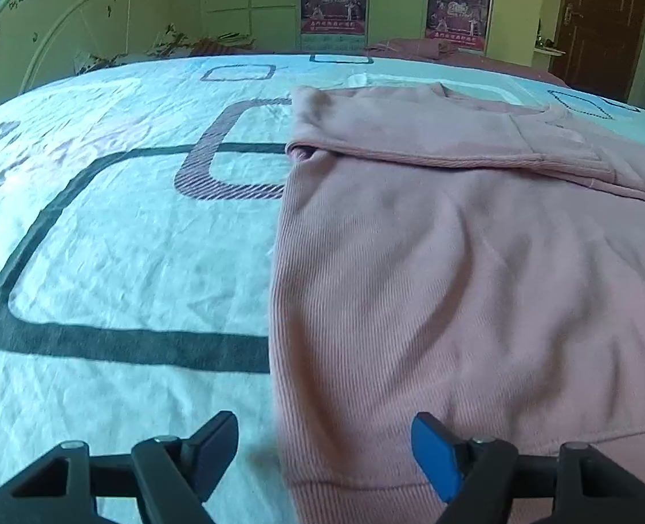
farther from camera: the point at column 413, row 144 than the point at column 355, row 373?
Yes
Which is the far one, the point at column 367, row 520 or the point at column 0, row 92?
point at column 0, row 92
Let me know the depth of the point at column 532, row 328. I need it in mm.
195
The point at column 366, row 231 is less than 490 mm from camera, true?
Yes
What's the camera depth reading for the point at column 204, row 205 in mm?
288
